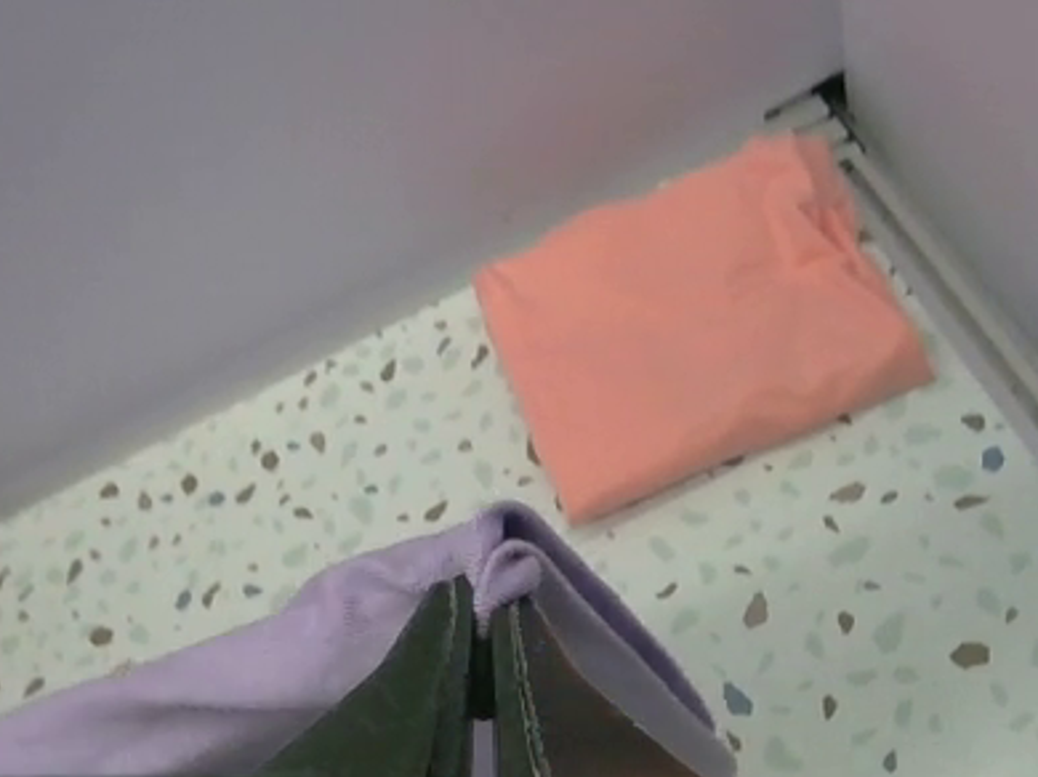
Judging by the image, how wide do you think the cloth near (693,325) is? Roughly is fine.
9 in.
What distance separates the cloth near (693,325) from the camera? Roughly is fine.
26 in.
